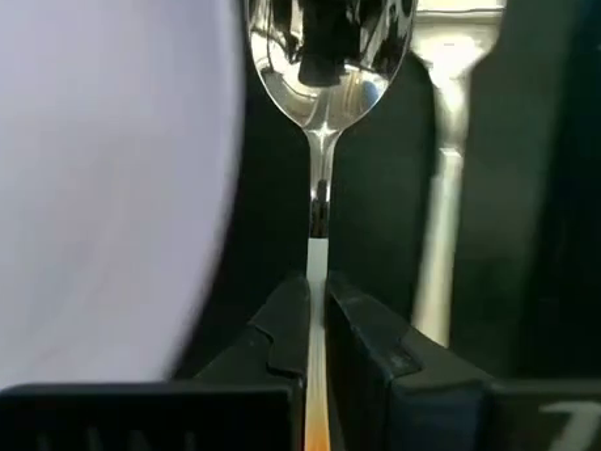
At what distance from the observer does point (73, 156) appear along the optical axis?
0.400 feet

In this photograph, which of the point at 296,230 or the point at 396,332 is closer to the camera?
the point at 396,332

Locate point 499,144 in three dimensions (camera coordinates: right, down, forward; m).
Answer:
(0.058, -0.024, 0.127)

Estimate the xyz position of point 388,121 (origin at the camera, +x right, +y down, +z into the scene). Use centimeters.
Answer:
(2.5, -3.0, 12.5)

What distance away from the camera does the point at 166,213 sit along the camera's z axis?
0.406ft

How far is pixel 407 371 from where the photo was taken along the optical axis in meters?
0.062

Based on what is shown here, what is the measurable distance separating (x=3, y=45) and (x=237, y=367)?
0.398 ft

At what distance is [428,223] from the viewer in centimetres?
12.7

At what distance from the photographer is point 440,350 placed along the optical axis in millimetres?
69

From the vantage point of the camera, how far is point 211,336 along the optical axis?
12.8 cm

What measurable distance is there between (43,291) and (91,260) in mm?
18

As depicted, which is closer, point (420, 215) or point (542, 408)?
point (542, 408)

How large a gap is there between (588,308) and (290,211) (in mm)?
91

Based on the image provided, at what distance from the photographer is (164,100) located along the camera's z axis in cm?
12.1

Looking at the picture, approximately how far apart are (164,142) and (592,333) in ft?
0.445

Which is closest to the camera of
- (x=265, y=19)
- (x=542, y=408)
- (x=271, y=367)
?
(x=542, y=408)

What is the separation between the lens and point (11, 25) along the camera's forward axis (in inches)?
4.68

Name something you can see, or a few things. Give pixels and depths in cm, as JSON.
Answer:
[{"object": "fork", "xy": [444, 135], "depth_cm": 12.5}, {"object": "spoon", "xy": [326, 49], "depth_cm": 11.1}]
